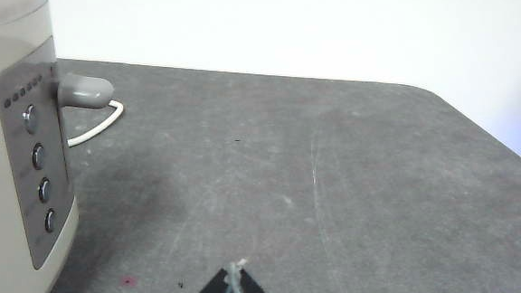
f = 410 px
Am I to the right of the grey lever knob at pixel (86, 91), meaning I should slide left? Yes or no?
yes

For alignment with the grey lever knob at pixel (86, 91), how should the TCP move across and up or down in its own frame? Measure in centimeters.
left by 9 cm, up by 4 cm

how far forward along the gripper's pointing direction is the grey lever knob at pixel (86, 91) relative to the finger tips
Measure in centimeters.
13 cm

